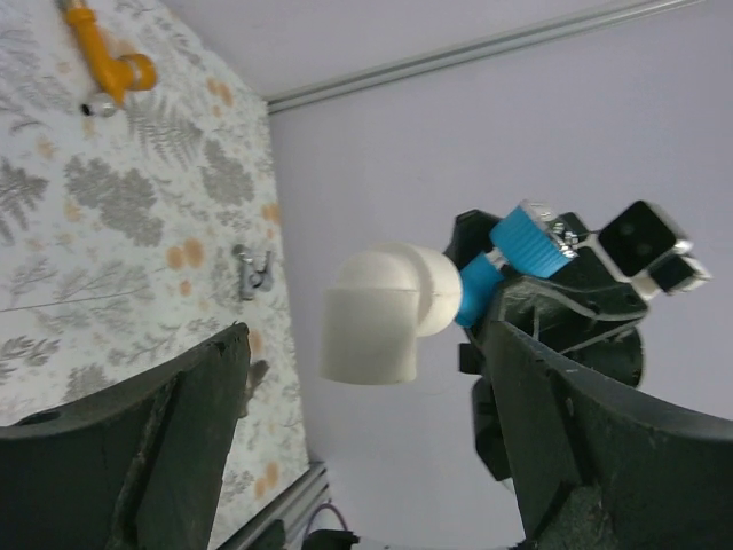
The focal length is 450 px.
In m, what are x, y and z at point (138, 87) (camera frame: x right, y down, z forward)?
(-0.261, -0.209, 0.493)

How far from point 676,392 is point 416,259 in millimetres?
782

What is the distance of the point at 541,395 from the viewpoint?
0.334 feet

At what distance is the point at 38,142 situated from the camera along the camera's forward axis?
0.390 m

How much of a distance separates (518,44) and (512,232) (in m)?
0.755

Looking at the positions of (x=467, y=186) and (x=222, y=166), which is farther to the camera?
(x=467, y=186)

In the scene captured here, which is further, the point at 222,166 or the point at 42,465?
the point at 222,166

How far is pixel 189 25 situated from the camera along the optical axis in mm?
651

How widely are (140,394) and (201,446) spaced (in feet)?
0.091

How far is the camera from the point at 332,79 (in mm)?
873

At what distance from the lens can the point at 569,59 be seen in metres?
0.805

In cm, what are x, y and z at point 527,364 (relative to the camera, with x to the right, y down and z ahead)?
(3.8, 2.2, 11.1)

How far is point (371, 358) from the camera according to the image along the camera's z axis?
14.3 centimetres

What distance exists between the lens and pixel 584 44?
2.625 ft

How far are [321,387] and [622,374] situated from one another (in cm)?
62.9

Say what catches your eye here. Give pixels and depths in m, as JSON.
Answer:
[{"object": "orange faucet", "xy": [109, 63], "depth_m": 0.455}, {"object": "white elbow", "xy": [384, 309], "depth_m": 0.143}]

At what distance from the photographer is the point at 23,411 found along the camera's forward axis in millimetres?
343

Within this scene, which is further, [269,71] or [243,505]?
[269,71]
